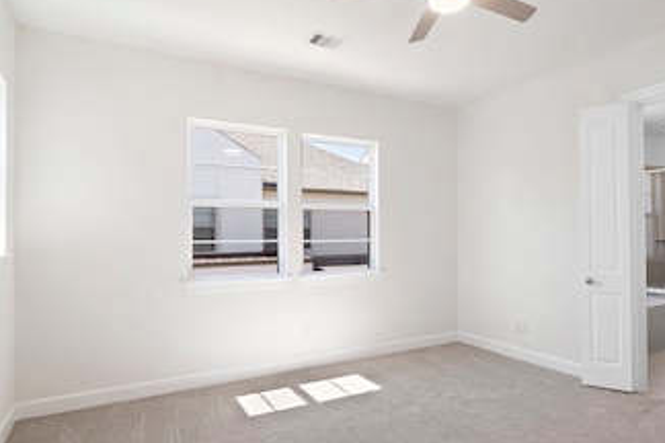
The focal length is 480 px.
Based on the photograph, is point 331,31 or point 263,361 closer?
point 331,31

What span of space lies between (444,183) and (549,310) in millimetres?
1950

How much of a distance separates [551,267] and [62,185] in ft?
13.4

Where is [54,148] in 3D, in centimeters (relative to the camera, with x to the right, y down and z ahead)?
(-195, -53, 413)

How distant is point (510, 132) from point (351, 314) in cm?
252

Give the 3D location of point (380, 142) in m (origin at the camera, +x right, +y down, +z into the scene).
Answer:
(0.58, -0.85, 5.22)

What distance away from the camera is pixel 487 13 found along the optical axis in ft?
10.5

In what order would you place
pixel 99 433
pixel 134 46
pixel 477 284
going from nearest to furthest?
pixel 99 433
pixel 134 46
pixel 477 284

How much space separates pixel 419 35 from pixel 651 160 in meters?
5.73

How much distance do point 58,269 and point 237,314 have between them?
1.34 m

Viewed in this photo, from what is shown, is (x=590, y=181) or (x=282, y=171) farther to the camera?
(x=282, y=171)

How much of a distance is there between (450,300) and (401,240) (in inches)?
38.4

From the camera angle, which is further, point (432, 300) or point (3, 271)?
point (432, 300)

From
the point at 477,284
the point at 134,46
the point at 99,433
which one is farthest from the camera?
the point at 477,284

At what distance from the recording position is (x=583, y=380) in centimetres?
368

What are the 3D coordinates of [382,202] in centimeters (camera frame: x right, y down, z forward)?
(60, -21, 521)

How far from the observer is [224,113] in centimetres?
462

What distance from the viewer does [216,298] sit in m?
4.56

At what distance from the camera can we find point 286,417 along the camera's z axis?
3.59 m

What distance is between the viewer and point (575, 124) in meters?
4.00

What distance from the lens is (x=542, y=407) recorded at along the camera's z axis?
131 inches

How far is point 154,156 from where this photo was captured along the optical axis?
4.42 metres

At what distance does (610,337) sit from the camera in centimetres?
355
